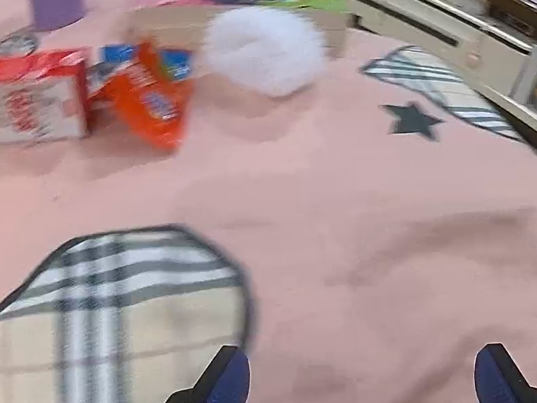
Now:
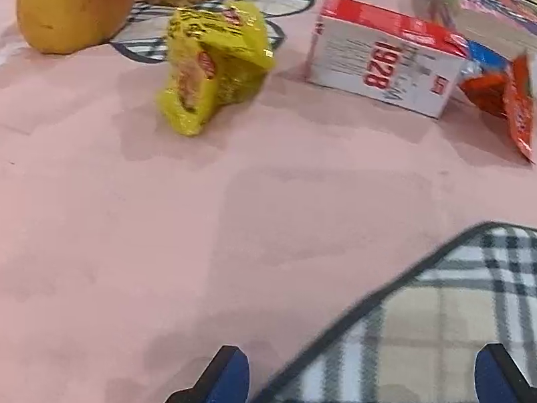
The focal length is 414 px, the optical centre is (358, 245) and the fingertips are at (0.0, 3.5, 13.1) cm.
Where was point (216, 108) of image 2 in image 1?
out of view
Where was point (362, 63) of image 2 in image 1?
[6, 115]
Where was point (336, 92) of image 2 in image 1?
out of view
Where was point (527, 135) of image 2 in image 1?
[175, 121]
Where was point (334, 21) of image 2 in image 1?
out of view
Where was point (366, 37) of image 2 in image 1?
out of view
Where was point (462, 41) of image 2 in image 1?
[74, 58]
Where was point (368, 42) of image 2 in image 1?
[1, 96]
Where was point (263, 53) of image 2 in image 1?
out of view
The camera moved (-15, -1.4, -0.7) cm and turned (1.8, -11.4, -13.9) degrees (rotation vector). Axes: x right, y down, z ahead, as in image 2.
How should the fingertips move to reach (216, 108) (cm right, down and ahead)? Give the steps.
Match in image 1: out of view, so can't triangulate
Depth by eye ≈ 18.9 cm
Right of the camera ≈ -7.1 cm
Down from the camera ≈ -6.8 cm
Offset = (right, down, depth) - fingertips = (-7.1, -6.8, 18.9) - (0.0, 3.5, 13.1) = (-7.1, -10.3, 5.8) cm
Between the fingers? no
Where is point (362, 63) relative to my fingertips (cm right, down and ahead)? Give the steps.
Match in image 1: (6, 115)
Lens distortion: too large to triangulate
Depth by eye ≈ 21.5 cm
Right of the camera ≈ 0.3 cm
Down from the camera ≈ -10.1 cm
Offset = (right, down, depth) - fingertips = (0.3, -10.1, 21.5) - (0.0, 3.5, 13.1) = (0.3, -13.6, 8.4) cm
Between the fingers? no
